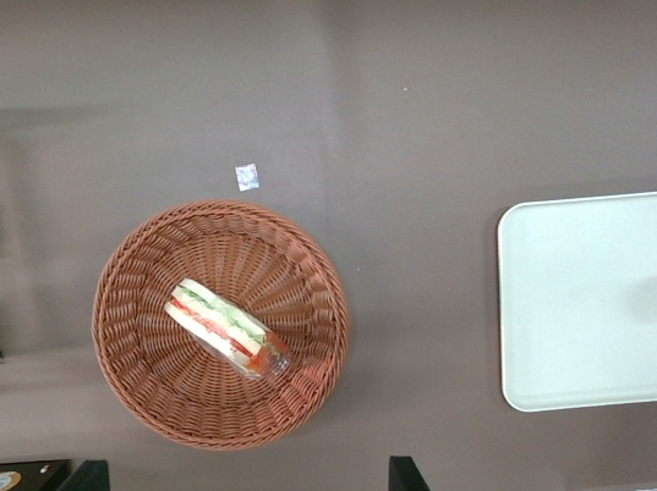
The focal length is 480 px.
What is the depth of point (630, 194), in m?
0.577
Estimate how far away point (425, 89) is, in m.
0.567
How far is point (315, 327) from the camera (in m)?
0.581
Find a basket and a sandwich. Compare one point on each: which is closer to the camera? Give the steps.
Basket: at (132, 381), depth ≈ 57.1 cm
Sandwich: at (228, 327), depth ≈ 49.7 cm
Comparison: 49.7 < 57.1
Closer to the camera: sandwich
